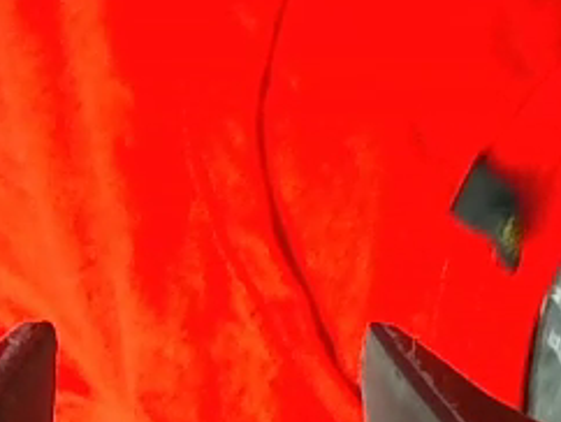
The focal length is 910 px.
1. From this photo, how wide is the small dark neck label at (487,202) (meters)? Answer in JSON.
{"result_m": 0.016}
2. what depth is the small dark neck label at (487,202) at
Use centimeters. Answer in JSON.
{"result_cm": 17.1}
